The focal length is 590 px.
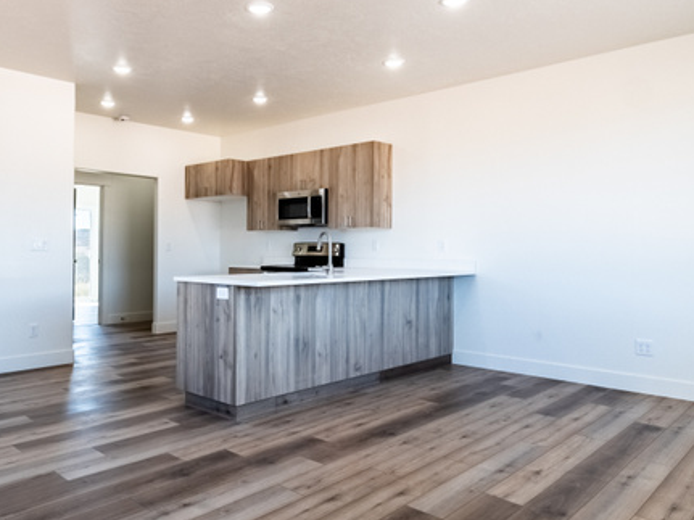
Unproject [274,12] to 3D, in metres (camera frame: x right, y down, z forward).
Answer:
(-0.52, -1.66, 3.89)

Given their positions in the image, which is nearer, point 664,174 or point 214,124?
point 664,174

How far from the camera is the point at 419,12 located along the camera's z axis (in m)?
4.02

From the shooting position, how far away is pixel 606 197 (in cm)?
517

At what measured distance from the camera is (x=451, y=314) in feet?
20.0

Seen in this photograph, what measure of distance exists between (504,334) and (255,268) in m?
3.38

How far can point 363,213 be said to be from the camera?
636 cm

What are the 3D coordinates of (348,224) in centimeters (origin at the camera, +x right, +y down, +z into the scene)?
(-6, -40, 647)

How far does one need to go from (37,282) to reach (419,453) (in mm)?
3836

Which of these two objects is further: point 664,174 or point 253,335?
point 664,174

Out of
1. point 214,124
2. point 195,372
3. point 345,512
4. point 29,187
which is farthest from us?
point 214,124

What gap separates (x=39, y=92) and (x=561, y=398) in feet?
16.8

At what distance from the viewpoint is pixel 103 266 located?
8.49m

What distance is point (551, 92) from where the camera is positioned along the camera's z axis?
538 cm

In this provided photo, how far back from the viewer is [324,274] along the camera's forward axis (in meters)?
4.98

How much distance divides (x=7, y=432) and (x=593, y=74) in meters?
5.11

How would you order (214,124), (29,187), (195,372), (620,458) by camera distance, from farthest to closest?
(214,124) → (29,187) → (195,372) → (620,458)

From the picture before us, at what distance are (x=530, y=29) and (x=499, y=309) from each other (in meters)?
2.51

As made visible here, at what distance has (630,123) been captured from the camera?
16.5 ft

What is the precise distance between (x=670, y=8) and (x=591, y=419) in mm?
2750

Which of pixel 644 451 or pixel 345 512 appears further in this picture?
pixel 644 451

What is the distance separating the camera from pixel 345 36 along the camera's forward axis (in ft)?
14.5

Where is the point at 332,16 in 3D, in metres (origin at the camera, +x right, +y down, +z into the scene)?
(-0.14, -1.66, 4.02)
